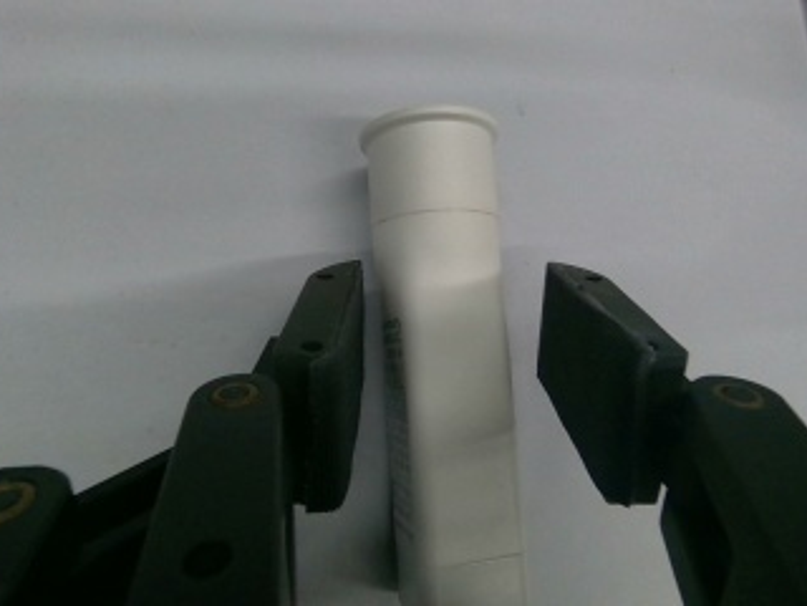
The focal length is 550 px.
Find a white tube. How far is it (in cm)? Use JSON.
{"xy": [445, 380], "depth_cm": 9.8}
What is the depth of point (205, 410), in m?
0.063
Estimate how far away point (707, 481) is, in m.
0.064
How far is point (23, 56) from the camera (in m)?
0.100
